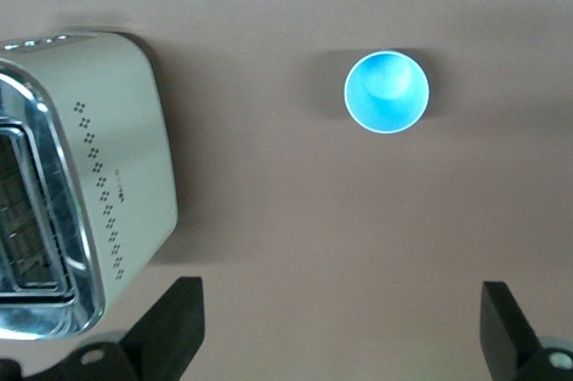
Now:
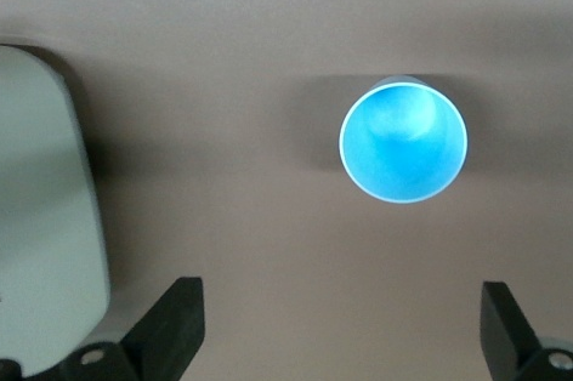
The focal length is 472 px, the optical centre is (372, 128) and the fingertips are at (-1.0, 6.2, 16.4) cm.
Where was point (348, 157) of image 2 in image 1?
[351, 103]
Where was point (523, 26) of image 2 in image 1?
[472, 12]
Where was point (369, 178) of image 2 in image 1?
[365, 117]
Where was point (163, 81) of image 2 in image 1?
[217, 56]
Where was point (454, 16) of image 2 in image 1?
[423, 6]
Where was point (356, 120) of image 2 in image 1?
[355, 78]
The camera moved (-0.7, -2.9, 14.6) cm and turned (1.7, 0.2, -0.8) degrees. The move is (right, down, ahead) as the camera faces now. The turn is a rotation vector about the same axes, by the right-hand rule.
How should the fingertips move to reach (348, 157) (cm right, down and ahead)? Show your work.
In image 1: (351, 103)
Lens distortion: small
With the camera's turn undone = (351, 103) rotated by (-1.7, -0.2, 0.8) degrees = (350, 117)
Disparity in y = 117 - 157 = -40 px
Pixels from centre = 117 - 128 = -11 px
Depth = (focal length * move down - pixels from centre * move ahead) / disparity = (472 * (-2.9) - (-11) * 14.6) / (-40) = (-1368.8 - (-160.6)) / (-40) = -1208.2 / (-40) = 30.2 cm
Right of the camera = (x - centre x) * depth / focal length = (348 - 372) * 30.2 / 472 = -1.5 cm
Down from the camera = (y - centre y) * depth / focal length = (157 - 128) * 30.2 / 472 = 1.9 cm
From the fingertips = (right, down, depth) - fingertips = (-1.5, 1.9, 30.2) - (-1.0, 6.2, 16.4) = (-0.5, -4.3, 13.8) cm
Between the fingers? no
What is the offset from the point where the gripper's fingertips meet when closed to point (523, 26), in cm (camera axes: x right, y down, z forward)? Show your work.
In image 1: (472, 12)
Lens distortion: small
With the camera's turn undone = (472, 12) rotated by (-1.7, -0.2, 0.8) degrees = (471, 28)
Disparity in x = 471 - 523 = -52 px
Pixels from centre = 471 - 372 = 99 px
Depth = (focal length * move right - pixels from centre * move ahead) / disparity = (472 * (-0.7) - 99 * 14.6) / (-52) = (-330.4 - 1445.4) / (-52) = -1775.8 / (-52) = 34.1 cm
Right of the camera = (x - centre x) * depth / focal length = (523 - 372) * 34.1 / 472 = 10.9 cm
Down from the camera = (y - centre y) * depth / focal length = (26 - 128) * 34.1 / 472 = -7.4 cm
From the fingertips = (right, down, depth) - fingertips = (10.9, -7.4, 34.1) - (-1.0, 6.2, 16.4) = (11.9, -13.6, 17.7) cm
Between the fingers? no
